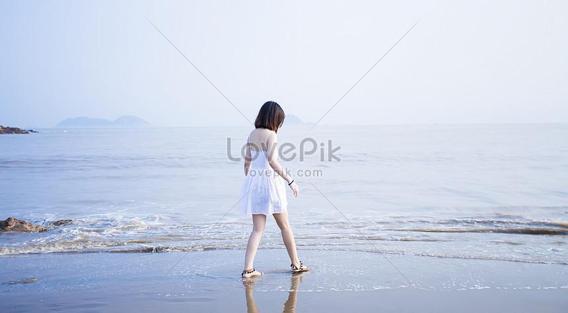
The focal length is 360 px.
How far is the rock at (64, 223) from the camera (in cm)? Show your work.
Edge pixels: (52, 224), (73, 220)
True size ≈ 36.0 cm
Size in the image = √((73 - 52)² + (224 - 220)²) = 21 px
Depth = focal length · true size / size in the image = 360 · 36.0 / 21 = 617.1 cm
